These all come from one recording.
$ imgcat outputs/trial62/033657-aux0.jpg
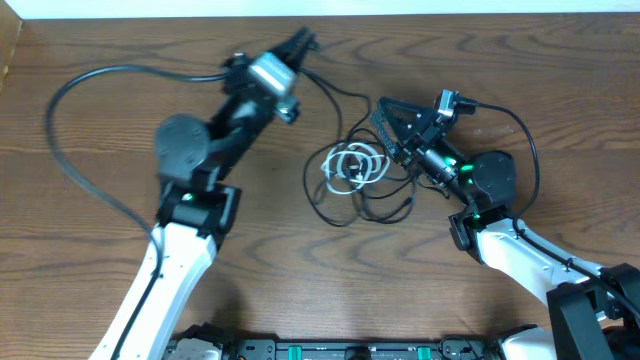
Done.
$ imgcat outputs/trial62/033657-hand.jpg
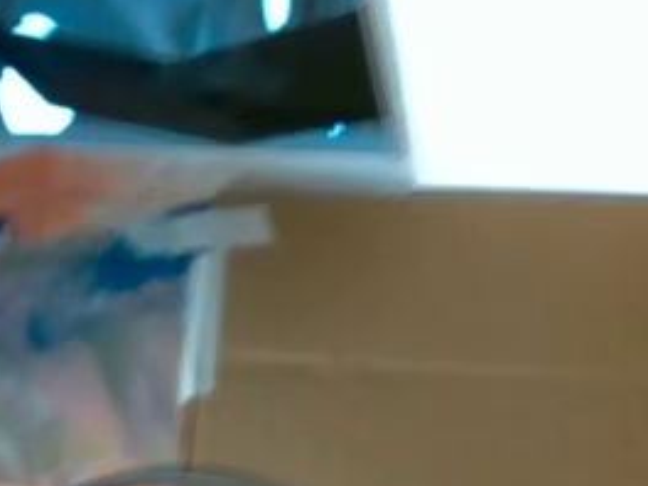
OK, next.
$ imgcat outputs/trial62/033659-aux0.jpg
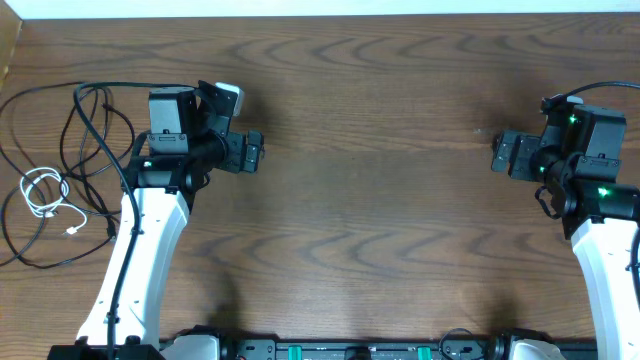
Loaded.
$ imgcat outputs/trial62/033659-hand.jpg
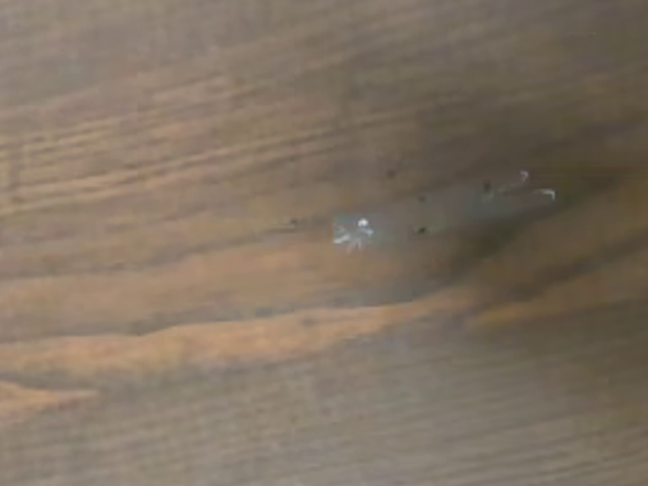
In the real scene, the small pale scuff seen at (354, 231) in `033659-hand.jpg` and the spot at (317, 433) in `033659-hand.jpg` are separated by 7.6 centimeters, point to point.
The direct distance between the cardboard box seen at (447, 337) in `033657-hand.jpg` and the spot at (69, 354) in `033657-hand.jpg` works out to 47.0 centimeters.
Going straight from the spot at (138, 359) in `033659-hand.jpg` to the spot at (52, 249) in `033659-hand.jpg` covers 5.9 centimeters.
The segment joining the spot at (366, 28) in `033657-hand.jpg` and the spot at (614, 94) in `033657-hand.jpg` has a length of 23.9 centimeters.
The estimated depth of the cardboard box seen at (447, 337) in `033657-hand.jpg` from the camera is 92.2 centimeters.
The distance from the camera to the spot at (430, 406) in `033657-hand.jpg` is 90.0 centimeters.
